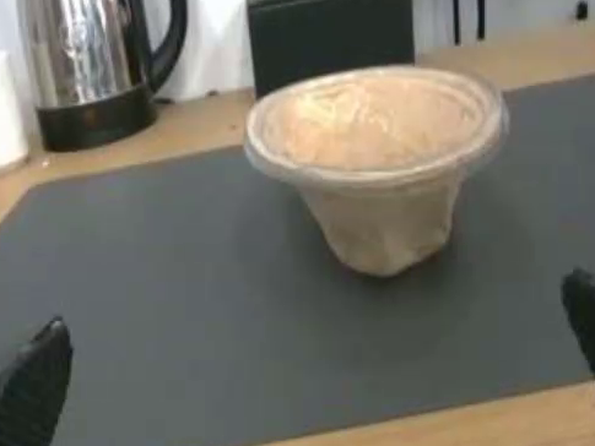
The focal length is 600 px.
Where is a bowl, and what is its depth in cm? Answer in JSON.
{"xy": [376, 146], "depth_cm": 44.2}
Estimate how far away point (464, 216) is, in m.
0.397
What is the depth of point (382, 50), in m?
0.734
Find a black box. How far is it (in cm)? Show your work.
Location: (339, 27)
Opposite edges: (250, 46), (411, 14)
Apparent size = √((411 − 250)² + (46 − 14)²) = 164 px
Physical size ≈ 19.7 cm
Distance from the camera = focal length × physical size ÷ apparent size = 600 × 19.7 ÷ 164 = 72.1 cm
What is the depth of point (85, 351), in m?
0.345
